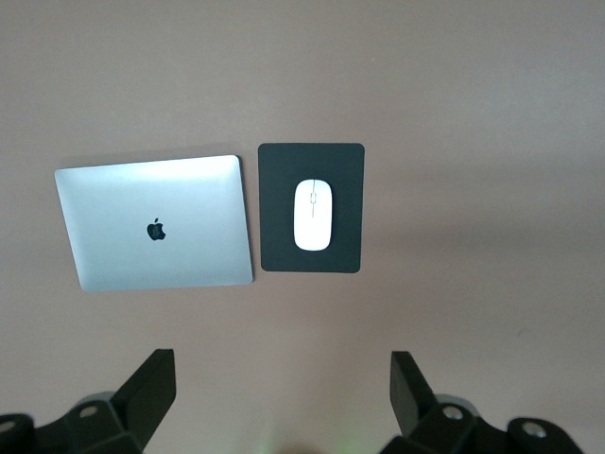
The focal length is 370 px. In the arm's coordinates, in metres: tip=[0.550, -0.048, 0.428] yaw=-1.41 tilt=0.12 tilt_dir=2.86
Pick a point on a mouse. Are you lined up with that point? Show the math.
Mouse: pixel (313, 215)
Spot straight below the gripper: (312, 218)
Offset right in the image ≈ 0.001 m
Offset up in the image ≈ 0.006 m
Image right, in the arm's axes = (cos(yaw), sin(yaw)) = (cos(-1.41), sin(-1.41)) = (0.160, -0.987)
Image up, in the arm's axes = (-sin(yaw), cos(yaw)) = (0.987, 0.160)
Move = offset right * image right + offset up * image up = 0.001 * (0.160, -0.987) + 0.006 * (0.987, 0.160) = (0.006, 0.000) m
New position = tip + move = (0.550, -0.048) + (0.006, 0.000) = (0.556, -0.048) m
Length of the move = sqrt(0.006^2 + 0.000^2) = 0.006 m
Lined up (within 0.02 m)? 0.006 < 0.02, so yes
